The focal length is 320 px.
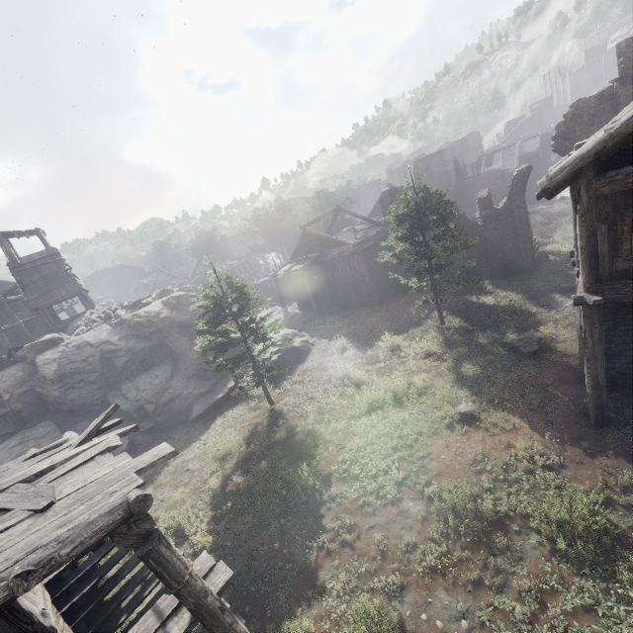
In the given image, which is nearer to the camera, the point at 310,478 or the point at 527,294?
the point at 310,478

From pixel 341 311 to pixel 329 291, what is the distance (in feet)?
8.02

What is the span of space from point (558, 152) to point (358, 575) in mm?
24164

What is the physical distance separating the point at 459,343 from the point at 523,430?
653 cm

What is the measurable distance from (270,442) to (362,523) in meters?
5.87

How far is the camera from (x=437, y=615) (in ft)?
22.3

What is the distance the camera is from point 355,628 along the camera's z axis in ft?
21.8

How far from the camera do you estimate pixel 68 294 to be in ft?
86.4

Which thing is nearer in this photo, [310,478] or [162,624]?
[162,624]

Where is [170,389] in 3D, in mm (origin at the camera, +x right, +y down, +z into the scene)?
(-8650, 4310, 18766)

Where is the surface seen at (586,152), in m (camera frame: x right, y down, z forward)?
(6.09, -3.70, 7.16)

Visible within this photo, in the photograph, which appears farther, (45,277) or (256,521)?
(45,277)

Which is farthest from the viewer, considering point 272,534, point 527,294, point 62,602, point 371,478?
point 527,294

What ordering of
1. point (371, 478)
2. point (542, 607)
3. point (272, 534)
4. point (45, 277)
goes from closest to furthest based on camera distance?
point (542, 607) → point (272, 534) → point (371, 478) → point (45, 277)

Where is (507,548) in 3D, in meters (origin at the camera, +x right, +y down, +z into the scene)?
(4.55, 5.52, 7.53)

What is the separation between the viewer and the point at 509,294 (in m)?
20.3

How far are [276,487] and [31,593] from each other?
21.7 ft

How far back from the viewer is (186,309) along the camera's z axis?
21984 mm

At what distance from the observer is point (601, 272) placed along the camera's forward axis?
8117 mm

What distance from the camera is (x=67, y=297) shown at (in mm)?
26453

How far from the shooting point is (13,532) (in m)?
4.54

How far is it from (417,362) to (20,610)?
588 inches

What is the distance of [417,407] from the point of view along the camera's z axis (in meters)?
13.1
